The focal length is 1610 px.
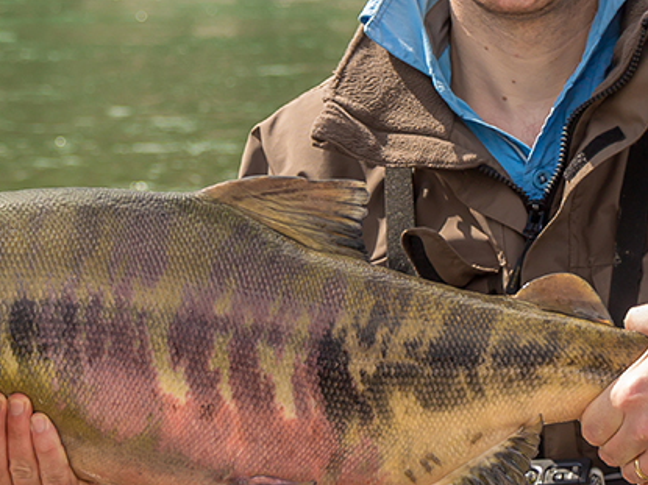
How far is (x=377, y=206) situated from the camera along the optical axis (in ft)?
10.6

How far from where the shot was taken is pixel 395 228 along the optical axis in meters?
3.11

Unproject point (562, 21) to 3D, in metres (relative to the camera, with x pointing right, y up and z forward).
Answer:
(0.49, 0.45, 3.27)

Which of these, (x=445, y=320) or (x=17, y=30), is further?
(x=17, y=30)

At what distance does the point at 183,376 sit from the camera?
107 inches

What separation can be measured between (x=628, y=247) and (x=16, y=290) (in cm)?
111

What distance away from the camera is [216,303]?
2.71 m

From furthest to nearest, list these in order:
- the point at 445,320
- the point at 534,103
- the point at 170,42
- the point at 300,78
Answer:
the point at 170,42 → the point at 300,78 → the point at 534,103 → the point at 445,320

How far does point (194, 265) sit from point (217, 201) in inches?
5.4

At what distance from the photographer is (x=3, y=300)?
269 cm

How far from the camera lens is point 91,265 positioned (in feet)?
8.89

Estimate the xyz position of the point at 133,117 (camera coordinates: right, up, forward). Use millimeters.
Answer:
(-1398, 919, 11851)

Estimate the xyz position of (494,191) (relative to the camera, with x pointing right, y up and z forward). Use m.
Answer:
(0.33, 0.10, 3.09)

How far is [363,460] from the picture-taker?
270 centimetres

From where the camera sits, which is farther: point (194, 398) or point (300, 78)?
point (300, 78)

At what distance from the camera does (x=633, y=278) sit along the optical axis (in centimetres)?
296

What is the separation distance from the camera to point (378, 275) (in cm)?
273

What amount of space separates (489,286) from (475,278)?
0.11ft

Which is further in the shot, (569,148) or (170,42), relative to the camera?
(170,42)

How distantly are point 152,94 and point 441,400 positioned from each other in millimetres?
10422

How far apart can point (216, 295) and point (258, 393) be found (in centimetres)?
18

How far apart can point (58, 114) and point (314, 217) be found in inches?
376

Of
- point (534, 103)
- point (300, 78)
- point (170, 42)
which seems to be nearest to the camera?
point (534, 103)
